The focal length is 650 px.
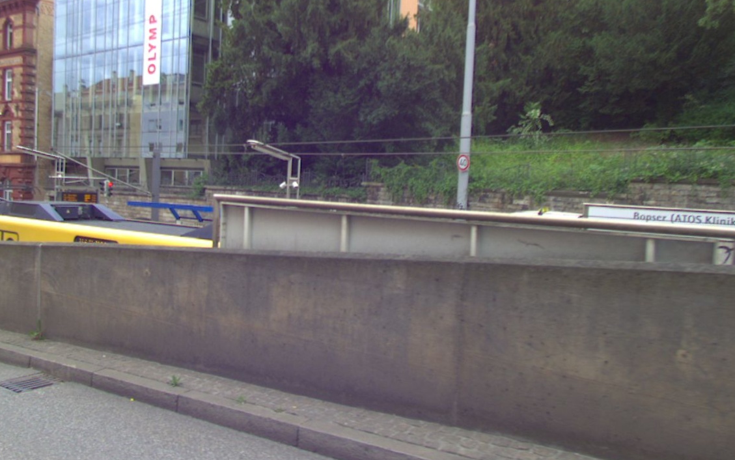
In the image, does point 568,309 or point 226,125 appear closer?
point 568,309

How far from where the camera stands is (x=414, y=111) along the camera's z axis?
26590 millimetres

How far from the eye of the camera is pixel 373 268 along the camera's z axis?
450cm

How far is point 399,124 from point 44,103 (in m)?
30.0

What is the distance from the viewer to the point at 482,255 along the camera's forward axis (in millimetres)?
4172

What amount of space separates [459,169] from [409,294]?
24429mm

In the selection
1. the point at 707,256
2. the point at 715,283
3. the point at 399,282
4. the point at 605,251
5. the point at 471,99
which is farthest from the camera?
the point at 471,99

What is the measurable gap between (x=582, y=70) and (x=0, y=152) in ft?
128

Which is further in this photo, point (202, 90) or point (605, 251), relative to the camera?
point (202, 90)

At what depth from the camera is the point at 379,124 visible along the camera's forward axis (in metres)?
27.5

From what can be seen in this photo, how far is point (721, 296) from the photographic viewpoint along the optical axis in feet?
11.4

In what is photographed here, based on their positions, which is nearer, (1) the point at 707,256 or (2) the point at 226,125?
(1) the point at 707,256

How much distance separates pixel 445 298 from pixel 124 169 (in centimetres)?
4397

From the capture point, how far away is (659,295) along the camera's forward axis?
360cm

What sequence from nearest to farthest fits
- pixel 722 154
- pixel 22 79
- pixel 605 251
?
pixel 605 251, pixel 722 154, pixel 22 79

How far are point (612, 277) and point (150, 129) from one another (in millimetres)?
38710

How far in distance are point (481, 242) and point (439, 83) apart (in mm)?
22763

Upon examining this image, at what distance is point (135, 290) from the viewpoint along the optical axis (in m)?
5.90

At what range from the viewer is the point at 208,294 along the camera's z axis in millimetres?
5389

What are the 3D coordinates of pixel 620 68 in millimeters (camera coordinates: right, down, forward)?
(9785, -6212, 27351)

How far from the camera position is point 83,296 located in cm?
634

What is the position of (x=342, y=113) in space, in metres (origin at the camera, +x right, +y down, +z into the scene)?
(-1.09, -4.84, 27.93)

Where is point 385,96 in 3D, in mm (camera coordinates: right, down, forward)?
(734, -5858, 29659)
